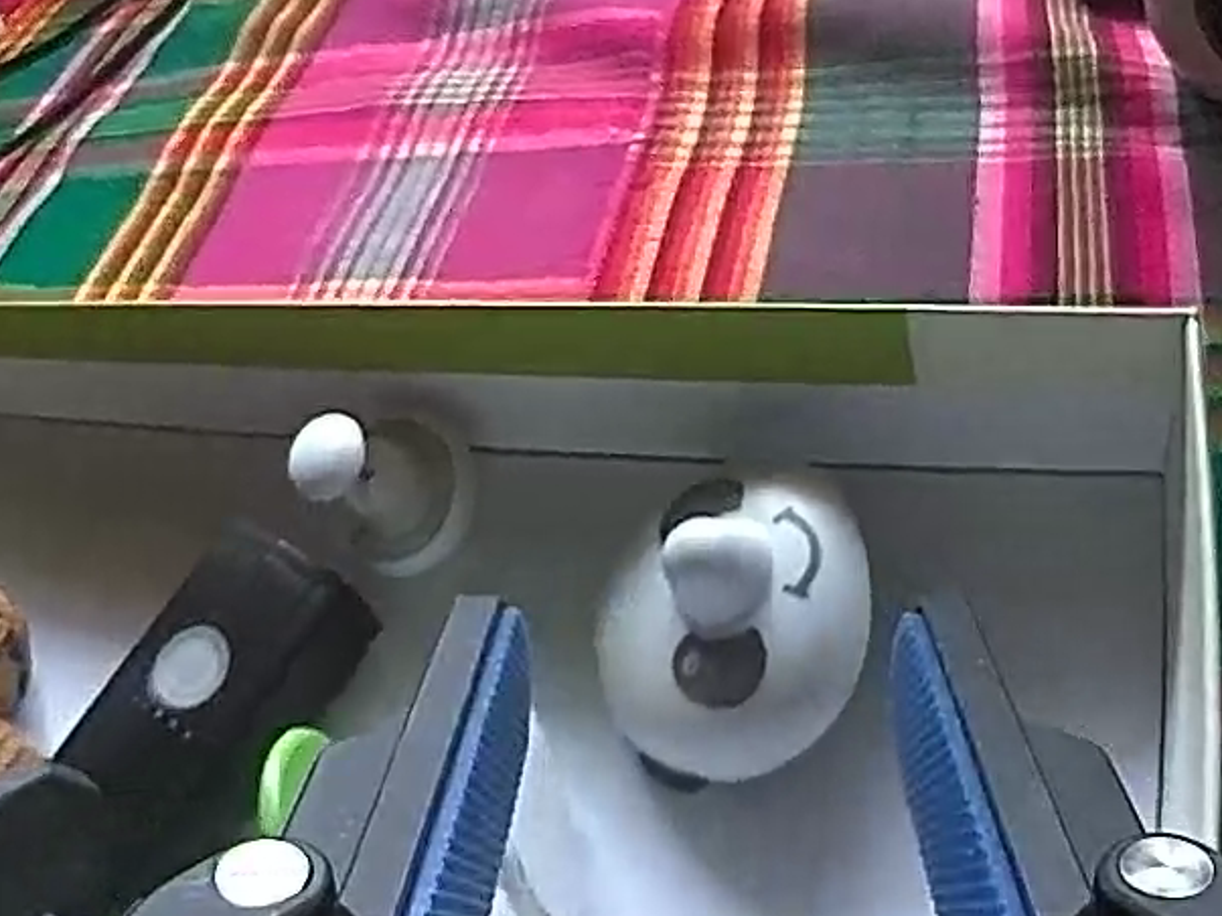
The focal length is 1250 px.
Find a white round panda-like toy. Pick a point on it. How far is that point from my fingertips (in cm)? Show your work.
Where the fingertips would meet: at (707, 666), depth ≈ 12.9 cm
White round panda-like toy: at (734, 621), depth ≈ 14.9 cm
Ahead = object depth − fingertip depth = 14.9 − 12.9 = 2.0 cm
Right of the fingertips ≈ 0.3 cm
Down from the fingertips ≈ 0.0 cm
Straight-line distance = √(ahead² + right² + down²) = √(2.0² + 0.3² + 0.0²) = 2.0 cm
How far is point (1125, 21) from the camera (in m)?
0.247
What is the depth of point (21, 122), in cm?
33.1
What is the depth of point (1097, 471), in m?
0.173
